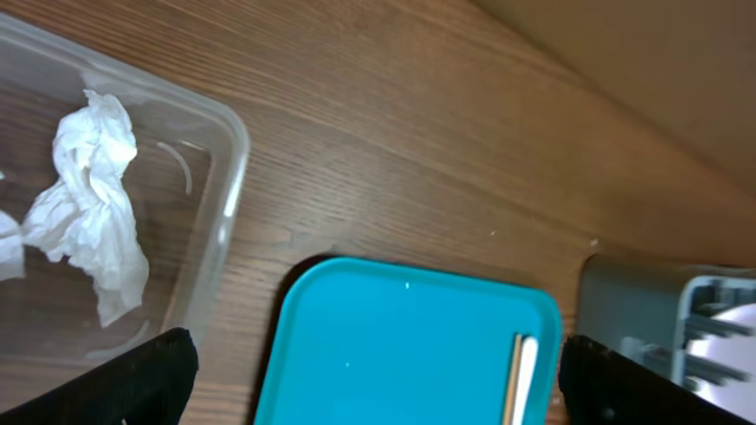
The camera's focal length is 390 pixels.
How far must I translate sideways so my jaws align with the teal tray at (395, 340)? right 0.6in
find the forward offset of the teal tray at (395, 340) from the fingertips along the gripper's pointing direction 7.3in
